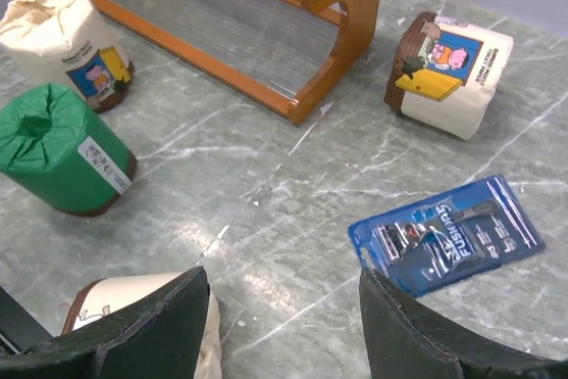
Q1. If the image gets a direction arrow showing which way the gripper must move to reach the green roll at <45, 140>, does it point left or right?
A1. left

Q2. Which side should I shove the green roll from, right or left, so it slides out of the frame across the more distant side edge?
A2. left

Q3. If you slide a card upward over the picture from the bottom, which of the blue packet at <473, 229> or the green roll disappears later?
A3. the green roll

